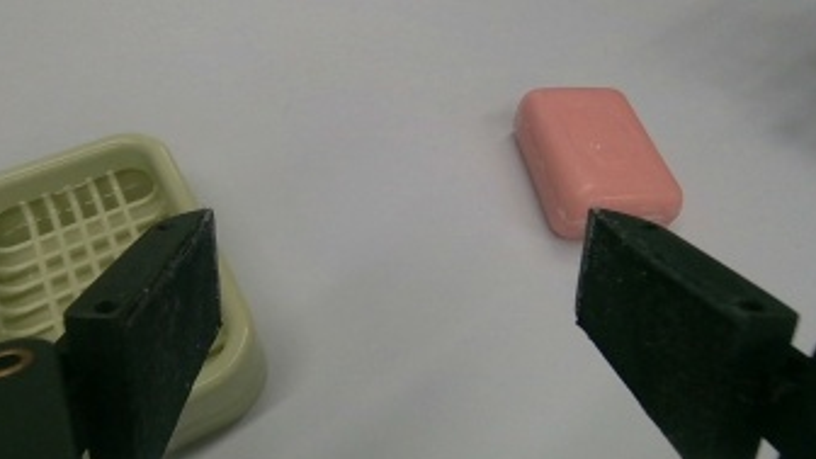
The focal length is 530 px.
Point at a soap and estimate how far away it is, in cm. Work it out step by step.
Position in the image: (596, 161)
Endpoints: (533, 184), (648, 138)
Size in pixels = √((648 − 533)² + (184 − 138)²) = 124 px
Real size ≈ 5.4 cm
Depth = focal length × real size / size in pixels = 530 × 5.4 / 124 = 23.1 cm
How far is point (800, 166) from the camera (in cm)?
26.9
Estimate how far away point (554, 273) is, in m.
0.224
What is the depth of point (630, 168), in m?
0.225
